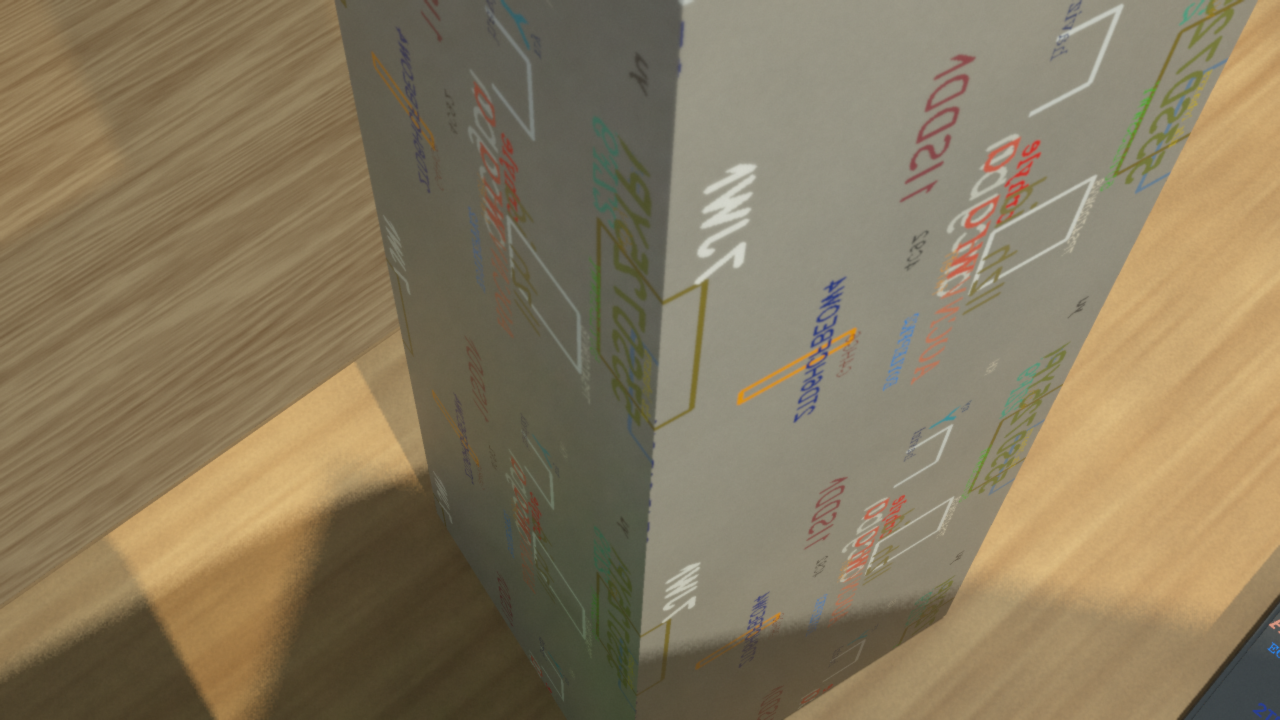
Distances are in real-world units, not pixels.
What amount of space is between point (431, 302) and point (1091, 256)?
0.095 m

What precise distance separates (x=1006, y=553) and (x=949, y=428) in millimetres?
112

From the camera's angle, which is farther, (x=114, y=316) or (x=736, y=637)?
(x=114, y=316)

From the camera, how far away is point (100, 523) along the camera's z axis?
983mm

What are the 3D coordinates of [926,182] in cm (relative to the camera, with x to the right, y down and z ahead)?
(2.9, -1.8, 15.4)

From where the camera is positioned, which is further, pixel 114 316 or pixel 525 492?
pixel 114 316

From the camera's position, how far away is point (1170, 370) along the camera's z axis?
1.138 ft

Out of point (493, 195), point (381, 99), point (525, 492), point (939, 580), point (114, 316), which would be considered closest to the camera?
point (493, 195)

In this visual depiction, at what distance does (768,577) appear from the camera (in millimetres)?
225

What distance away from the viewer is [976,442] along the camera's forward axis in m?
0.233

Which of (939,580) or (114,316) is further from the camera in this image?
(114,316)

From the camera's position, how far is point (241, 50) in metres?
1.194

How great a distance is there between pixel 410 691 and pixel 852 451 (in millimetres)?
135

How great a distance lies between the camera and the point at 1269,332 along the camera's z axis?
1.158 ft

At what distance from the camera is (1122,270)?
361mm

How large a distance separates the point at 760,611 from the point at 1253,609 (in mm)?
135

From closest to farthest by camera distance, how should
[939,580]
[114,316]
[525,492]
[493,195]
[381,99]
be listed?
[493,195] → [381,99] → [525,492] → [939,580] → [114,316]

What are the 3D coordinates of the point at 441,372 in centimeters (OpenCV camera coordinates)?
(-3.2, 0.2, 24.8)

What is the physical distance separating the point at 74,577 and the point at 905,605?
167 millimetres

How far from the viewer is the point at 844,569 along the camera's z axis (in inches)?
9.65

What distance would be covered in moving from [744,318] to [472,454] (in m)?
0.113

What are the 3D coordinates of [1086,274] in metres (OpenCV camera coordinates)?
(0.058, -0.011, 0.203)

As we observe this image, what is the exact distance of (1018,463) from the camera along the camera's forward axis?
25.6 cm
